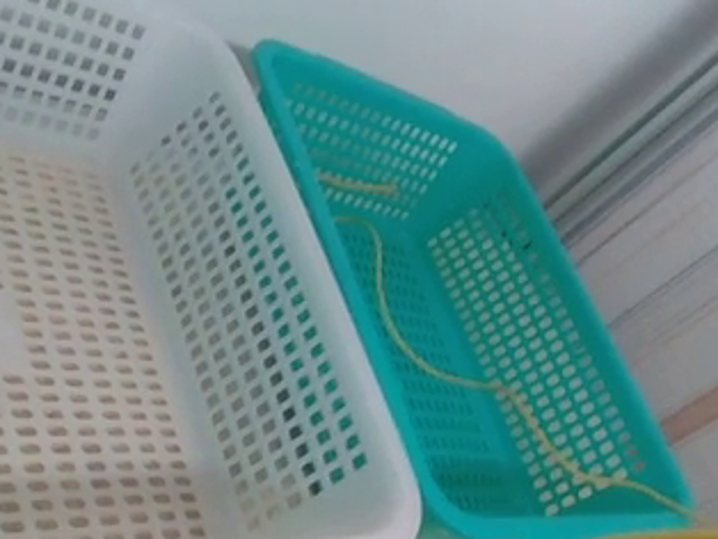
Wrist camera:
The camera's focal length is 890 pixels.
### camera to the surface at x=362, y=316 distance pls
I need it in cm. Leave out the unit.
46.5

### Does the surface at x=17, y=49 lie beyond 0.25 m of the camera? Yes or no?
yes

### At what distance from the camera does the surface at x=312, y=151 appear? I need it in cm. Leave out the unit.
65.6

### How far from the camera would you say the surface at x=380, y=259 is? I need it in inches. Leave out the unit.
27.8

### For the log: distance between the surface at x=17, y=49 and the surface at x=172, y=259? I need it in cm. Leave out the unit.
14.2

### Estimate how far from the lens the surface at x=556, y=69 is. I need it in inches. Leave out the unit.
33.9

